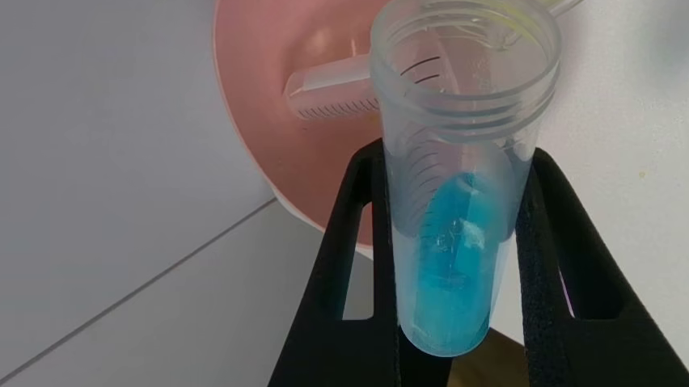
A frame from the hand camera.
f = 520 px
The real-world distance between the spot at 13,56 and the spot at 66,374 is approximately 8.1 inches.
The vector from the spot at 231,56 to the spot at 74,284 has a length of 6.9 inches.
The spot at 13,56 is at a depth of 10.3 inches.
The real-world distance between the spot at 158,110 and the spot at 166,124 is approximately 0.5 inches.
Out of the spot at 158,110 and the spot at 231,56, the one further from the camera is the spot at 158,110.
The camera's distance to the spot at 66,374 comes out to 14.1 inches.
